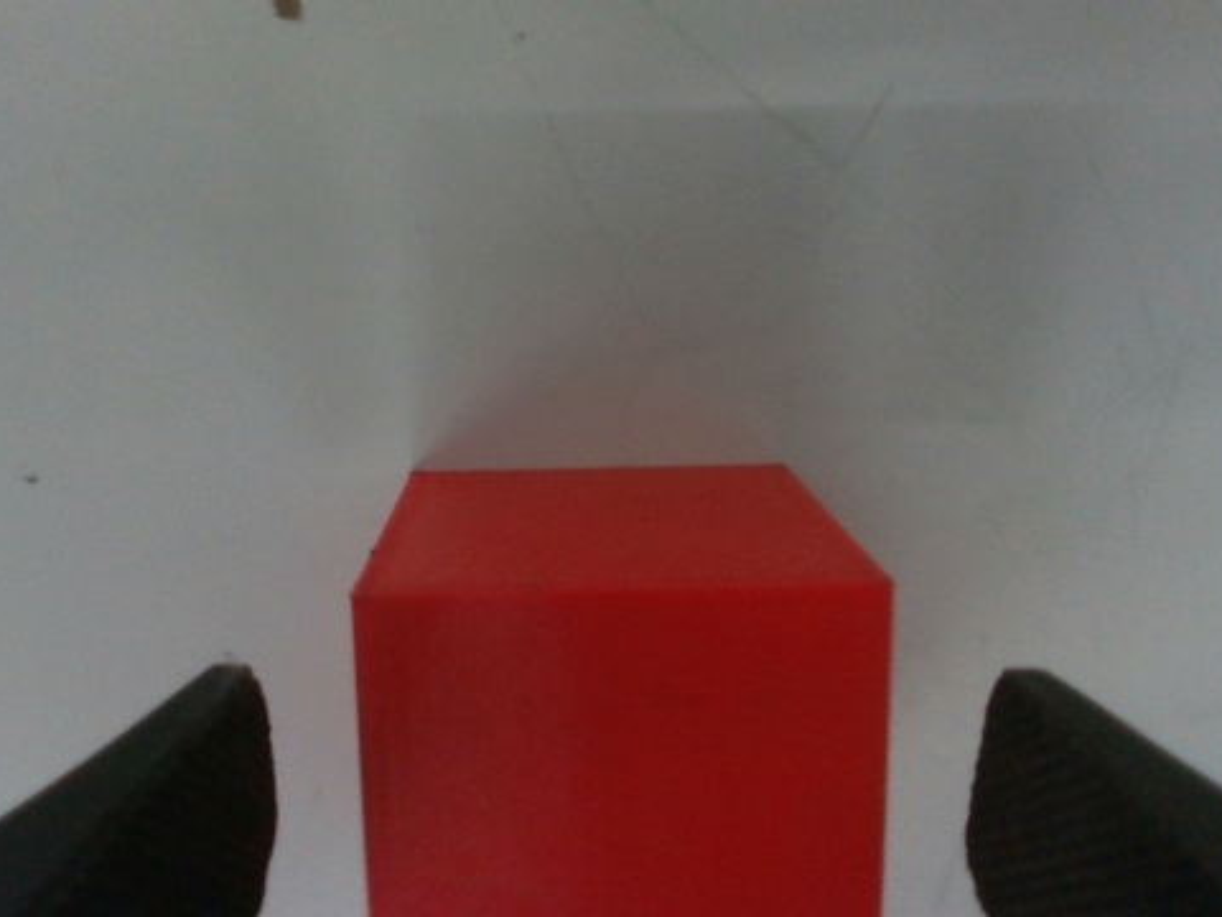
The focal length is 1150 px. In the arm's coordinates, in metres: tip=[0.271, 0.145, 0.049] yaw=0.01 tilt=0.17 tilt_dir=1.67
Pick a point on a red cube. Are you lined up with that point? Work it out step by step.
Red cube: pixel (622, 676)
Spot straight below the gripper: (622, 763)
Gap right in the image: about -0.001 m
Gap up in the image: about 0.012 m
Image right, in the arm's axes = (cos(yaw), sin(yaw)) = (cos(0.01), sin(0.01)) = (1.000, 0.010)
Image up, in the arm's axes = (-sin(yaw), cos(yaw)) = (-0.010, 1.000)
Move = gap right * image right + gap up * image up = -0.001 * (1.000, 0.010) + 0.012 * (-0.010, 1.000) = (-0.001, 0.012) m
New position = tip + move = (0.271, 0.145) + (-0.001, 0.012) = (0.270, 0.157) m
Distance to move = sqrt((-0.001)^2 + 0.012^2) = 0.012 m
Lined up (within 0.02 m)? 0.012 < 0.02, so yes
